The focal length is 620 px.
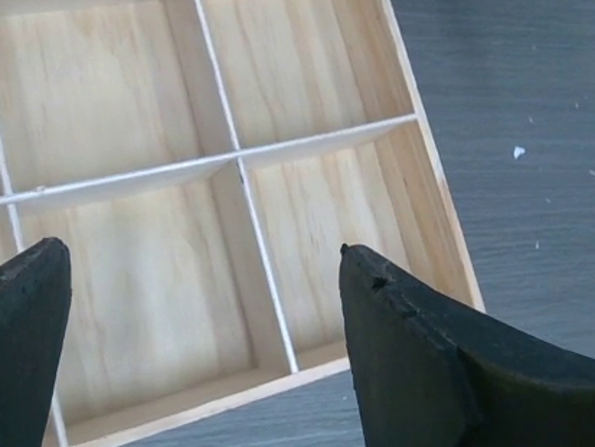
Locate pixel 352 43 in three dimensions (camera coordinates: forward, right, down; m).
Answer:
(0.383, 0.033, -0.110)

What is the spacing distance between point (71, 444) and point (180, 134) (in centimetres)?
16.6

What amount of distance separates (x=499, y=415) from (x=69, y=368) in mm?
265

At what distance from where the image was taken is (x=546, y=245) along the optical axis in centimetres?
43.2

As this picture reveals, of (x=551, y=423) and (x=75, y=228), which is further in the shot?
(x=75, y=228)

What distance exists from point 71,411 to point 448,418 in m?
0.253

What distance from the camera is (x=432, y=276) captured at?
0.365m

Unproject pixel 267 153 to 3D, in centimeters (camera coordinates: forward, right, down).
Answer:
(31.8, -1.6, -3.6)

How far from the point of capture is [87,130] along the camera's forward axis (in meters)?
0.316

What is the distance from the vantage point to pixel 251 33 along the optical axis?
1.199ft

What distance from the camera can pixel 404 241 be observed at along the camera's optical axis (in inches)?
15.15

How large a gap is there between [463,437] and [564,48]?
0.447 metres

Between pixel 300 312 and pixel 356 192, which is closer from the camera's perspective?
pixel 300 312

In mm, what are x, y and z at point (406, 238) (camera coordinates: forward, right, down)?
(380, 63, 8)

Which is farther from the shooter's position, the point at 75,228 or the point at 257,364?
the point at 257,364

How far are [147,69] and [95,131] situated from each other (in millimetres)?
47

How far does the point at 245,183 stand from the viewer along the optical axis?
29.8 centimetres

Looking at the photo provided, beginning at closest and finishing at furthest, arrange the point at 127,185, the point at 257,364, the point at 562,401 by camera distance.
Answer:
the point at 562,401 < the point at 127,185 < the point at 257,364

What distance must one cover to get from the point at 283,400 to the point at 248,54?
19.7 cm

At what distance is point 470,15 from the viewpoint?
43.8cm

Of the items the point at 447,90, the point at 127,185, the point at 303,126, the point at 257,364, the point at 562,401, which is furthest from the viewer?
the point at 447,90

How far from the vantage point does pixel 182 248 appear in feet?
1.077

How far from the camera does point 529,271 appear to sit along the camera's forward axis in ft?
1.387
